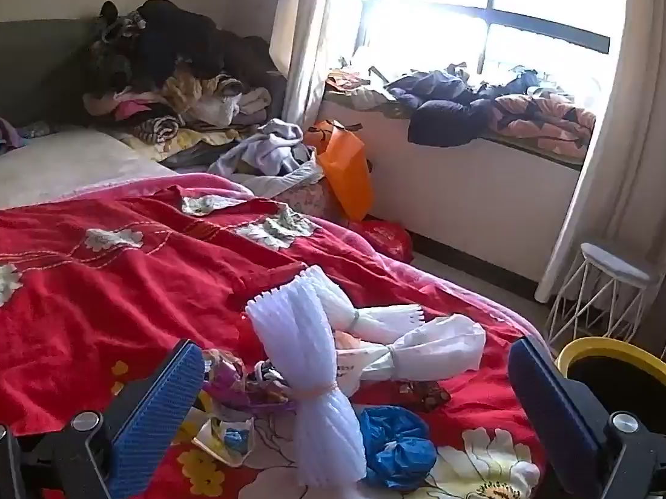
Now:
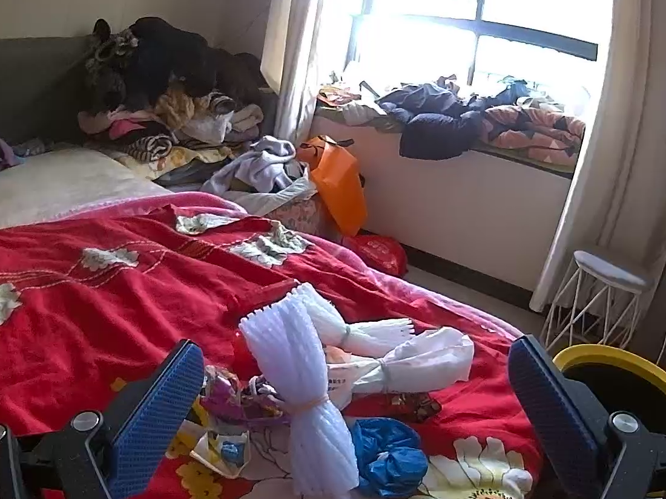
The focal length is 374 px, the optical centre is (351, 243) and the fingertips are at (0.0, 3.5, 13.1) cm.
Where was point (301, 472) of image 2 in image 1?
[306, 461]
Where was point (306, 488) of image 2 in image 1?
[310, 478]
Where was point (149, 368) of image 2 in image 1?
[151, 351]
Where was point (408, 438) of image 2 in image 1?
[417, 427]
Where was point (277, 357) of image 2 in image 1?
[284, 341]
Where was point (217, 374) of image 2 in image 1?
[222, 358]
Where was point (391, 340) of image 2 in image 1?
[400, 327]
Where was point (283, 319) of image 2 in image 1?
[291, 302]
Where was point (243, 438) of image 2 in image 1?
[247, 425]
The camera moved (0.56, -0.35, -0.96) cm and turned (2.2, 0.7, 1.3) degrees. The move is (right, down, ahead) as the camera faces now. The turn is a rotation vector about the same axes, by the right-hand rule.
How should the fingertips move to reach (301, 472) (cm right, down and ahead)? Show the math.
Same point in image 1: (306, 461)
Lens distortion: too large to triangulate
Depth by eye: about 21.4 cm
Right of the camera: about -3.4 cm
Down from the camera: about 15.3 cm
From the fingertips = (right, down, depth) - fingertips = (-3.4, 15.3, 21.4) - (0.0, 3.5, 13.1) = (-3.4, 11.8, 8.3) cm
Is that point where the fingertips would close? no
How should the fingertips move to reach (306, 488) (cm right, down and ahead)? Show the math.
Same point in image 1: (310, 478)
Lens distortion: too large to triangulate
Depth by eye: about 21.1 cm
Right of the camera: about -3.1 cm
Down from the camera: about 16.5 cm
From the fingertips = (right, down, depth) - fingertips = (-3.1, 16.5, 21.1) - (0.0, 3.5, 13.1) = (-3.1, 13.0, 8.0) cm
Is that point where the fingertips would close? no
